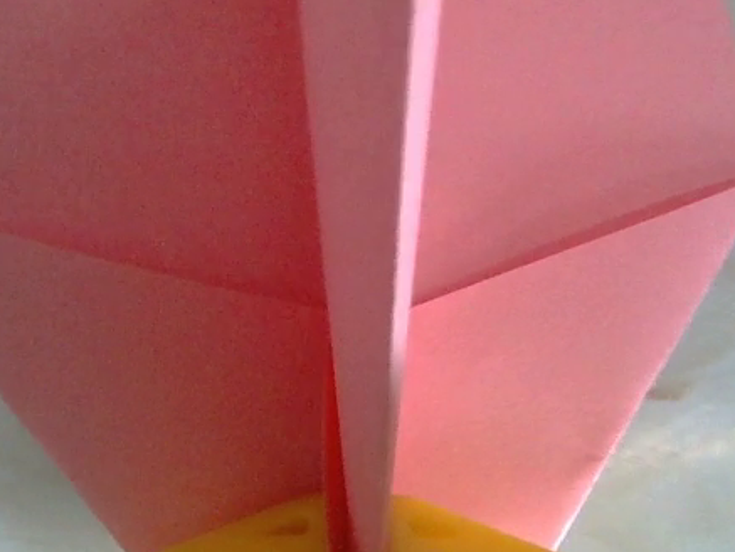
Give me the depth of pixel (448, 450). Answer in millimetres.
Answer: 95 millimetres
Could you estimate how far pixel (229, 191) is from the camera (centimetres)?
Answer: 8.7 centimetres
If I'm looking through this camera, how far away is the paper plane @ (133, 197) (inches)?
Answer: 3.4 inches
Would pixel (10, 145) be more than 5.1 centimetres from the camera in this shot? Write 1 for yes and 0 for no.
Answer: 1
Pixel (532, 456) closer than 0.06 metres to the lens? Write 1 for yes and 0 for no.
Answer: 0
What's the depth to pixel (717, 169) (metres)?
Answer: 0.090 metres
